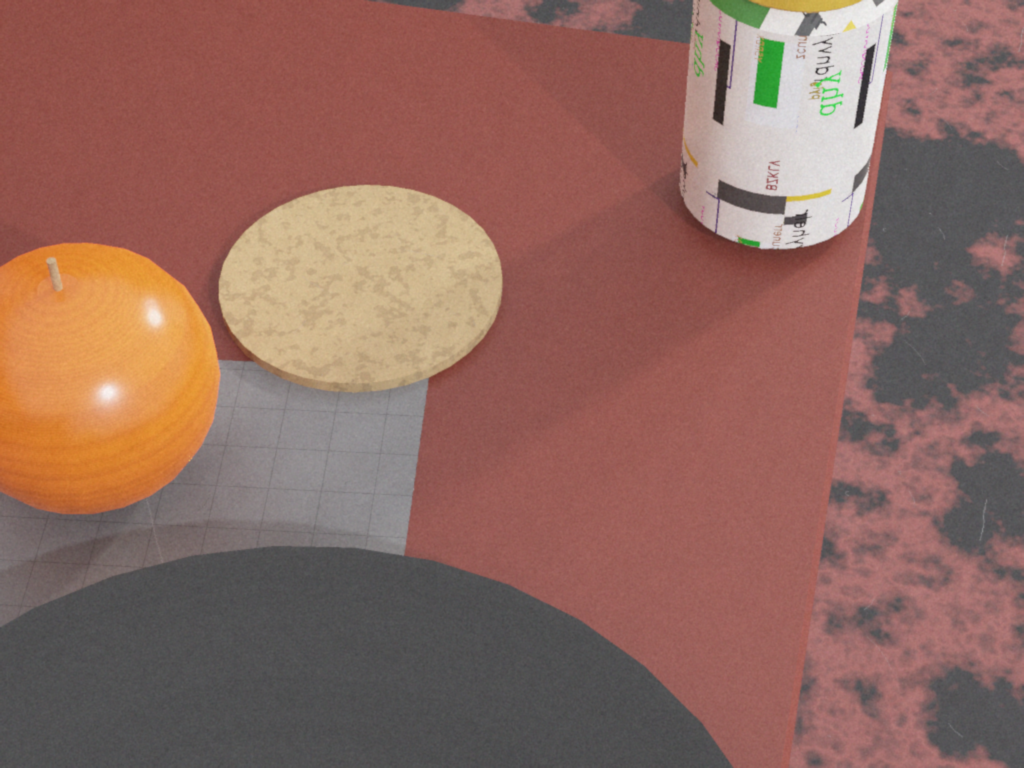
Operator: Which lies at the greater depth: the spot at pixel (471, 291) or the spot at pixel (37, 374)?
Robot: The spot at pixel (471, 291)
Operator: Say how far the spot at pixel (37, 374) is from the coaster at pixel (360, 288). Round it.
Robot: Roughly 13 cm
Operator: depth check: the coaster at pixel (360, 288) beyond the spot at pixel (122, 476)?
Robot: Yes
Operator: Which is farther away in this picture, the spot at pixel (906, 558) or the spot at pixel (39, 271)?
Robot: The spot at pixel (906, 558)
Operator: Between the spot at pixel (462, 724) and the spot at pixel (91, 103), what's closest to the camera?
Robot: The spot at pixel (462, 724)
